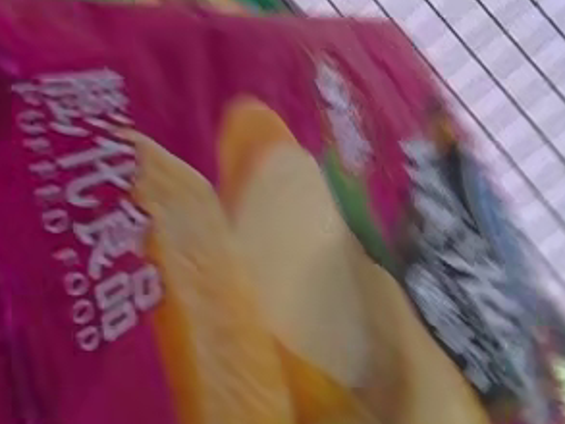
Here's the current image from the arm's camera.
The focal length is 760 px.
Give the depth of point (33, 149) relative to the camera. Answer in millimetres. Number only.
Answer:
65
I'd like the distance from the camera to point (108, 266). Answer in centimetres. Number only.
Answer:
6.9
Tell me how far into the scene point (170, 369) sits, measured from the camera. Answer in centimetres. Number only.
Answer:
7.2
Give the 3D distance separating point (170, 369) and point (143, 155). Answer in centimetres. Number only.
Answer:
2.2
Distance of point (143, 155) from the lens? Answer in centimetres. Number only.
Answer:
7.9
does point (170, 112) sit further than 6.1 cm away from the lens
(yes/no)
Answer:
Yes
